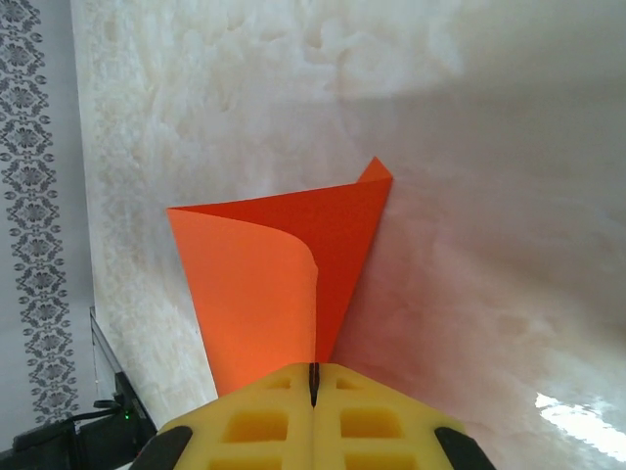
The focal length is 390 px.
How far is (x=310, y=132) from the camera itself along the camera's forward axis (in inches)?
6.92

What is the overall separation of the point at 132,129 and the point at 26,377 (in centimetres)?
55.7

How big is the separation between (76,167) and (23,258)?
0.559 feet

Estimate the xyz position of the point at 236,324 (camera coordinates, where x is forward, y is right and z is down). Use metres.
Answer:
(0.142, -0.028, 0.032)

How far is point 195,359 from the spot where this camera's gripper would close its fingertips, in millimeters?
256

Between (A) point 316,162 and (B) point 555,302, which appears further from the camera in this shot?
(A) point 316,162

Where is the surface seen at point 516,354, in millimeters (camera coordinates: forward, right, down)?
(115, 61, 35)

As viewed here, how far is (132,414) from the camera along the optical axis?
1.561 ft

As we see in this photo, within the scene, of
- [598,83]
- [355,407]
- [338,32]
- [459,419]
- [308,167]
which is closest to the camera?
[355,407]

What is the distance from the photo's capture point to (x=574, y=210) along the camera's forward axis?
0.324 ft

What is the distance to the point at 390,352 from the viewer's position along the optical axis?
0.153 meters

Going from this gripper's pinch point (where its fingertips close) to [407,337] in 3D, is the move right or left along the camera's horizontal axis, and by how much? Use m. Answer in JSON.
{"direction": "right", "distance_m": 0.035}

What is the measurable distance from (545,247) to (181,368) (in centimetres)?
33.0

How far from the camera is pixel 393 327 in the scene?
0.151 meters

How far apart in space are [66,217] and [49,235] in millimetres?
39

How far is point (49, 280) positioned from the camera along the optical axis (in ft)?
2.148

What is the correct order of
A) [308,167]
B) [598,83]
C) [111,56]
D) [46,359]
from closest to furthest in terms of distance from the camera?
1. [598,83]
2. [308,167]
3. [111,56]
4. [46,359]

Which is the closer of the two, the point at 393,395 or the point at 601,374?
the point at 393,395

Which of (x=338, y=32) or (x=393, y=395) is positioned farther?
(x=338, y=32)

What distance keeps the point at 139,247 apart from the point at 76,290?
1.217 ft

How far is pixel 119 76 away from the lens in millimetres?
399

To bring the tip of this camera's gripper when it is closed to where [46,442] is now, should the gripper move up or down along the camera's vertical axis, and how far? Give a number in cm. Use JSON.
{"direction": "down", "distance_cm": 18.1}

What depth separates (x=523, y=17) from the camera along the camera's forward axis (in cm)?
10.3

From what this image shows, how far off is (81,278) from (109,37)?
0.442 meters

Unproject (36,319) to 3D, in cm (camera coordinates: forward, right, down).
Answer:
(65.9, -47.9, 13.9)

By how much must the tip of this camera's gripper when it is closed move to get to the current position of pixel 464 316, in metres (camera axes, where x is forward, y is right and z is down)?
(0.033, 0.049, -0.010)

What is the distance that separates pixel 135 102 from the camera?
1.210 feet
